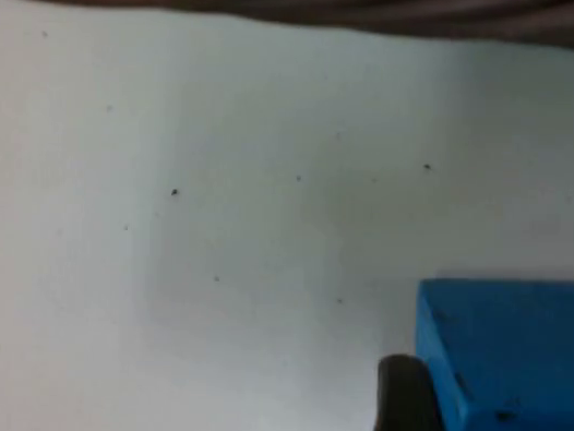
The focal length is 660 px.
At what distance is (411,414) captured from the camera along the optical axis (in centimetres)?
9.3

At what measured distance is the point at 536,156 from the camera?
120 mm

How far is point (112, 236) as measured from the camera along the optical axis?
0.454ft

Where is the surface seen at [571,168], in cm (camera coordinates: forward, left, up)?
(11.9, -5.1, 0.8)

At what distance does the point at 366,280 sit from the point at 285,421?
35mm

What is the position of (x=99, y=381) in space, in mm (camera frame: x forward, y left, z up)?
(145, 40, -36)

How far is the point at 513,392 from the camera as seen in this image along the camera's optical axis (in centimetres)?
8.5

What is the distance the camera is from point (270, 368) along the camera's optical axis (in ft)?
0.450

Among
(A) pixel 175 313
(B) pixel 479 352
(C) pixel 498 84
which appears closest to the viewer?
(B) pixel 479 352

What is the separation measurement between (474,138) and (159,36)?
0.062 m

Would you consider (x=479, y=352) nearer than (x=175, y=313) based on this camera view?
Yes

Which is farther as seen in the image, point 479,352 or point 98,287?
point 98,287

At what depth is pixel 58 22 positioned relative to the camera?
13.2 cm

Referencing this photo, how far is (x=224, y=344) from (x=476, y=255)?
54mm

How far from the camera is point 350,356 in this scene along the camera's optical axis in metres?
0.133

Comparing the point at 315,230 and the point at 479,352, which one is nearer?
the point at 479,352

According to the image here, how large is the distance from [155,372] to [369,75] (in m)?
0.076

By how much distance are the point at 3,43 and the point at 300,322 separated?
0.266 ft

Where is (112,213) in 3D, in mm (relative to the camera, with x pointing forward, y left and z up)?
(138, 35, 0)

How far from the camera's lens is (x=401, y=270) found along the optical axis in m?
0.128

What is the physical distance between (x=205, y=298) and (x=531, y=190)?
0.221ft

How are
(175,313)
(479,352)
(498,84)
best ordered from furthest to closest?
(175,313), (498,84), (479,352)

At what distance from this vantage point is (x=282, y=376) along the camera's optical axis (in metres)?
0.137
